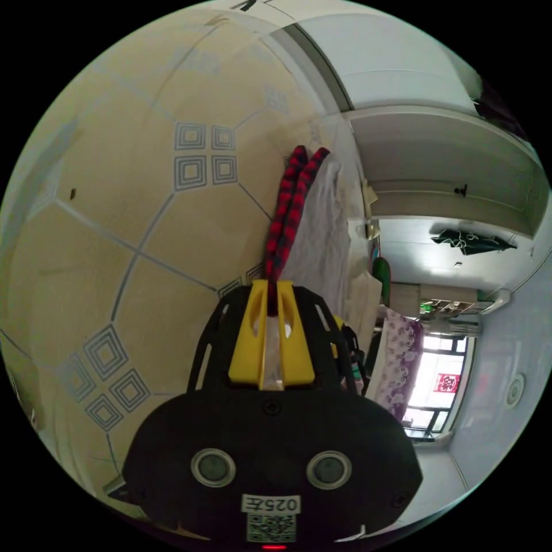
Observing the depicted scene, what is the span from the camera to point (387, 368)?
103.3 cm

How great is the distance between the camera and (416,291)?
2.24 meters

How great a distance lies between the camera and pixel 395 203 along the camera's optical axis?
1.45 m

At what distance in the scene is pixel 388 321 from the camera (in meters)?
1.18

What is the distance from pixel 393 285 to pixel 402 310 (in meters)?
0.50

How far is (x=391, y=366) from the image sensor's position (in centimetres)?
102.2

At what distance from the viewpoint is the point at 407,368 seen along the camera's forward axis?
0.95 m

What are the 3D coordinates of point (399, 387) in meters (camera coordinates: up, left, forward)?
(-0.863, -0.969, 0.915)

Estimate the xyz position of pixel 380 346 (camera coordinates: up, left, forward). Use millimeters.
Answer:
(-550, -851, 1135)

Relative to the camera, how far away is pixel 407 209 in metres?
1.35

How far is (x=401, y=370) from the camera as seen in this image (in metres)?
0.97

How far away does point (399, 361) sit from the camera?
1011 mm

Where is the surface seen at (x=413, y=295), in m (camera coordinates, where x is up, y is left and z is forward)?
(-0.256, -2.366, 2.261)
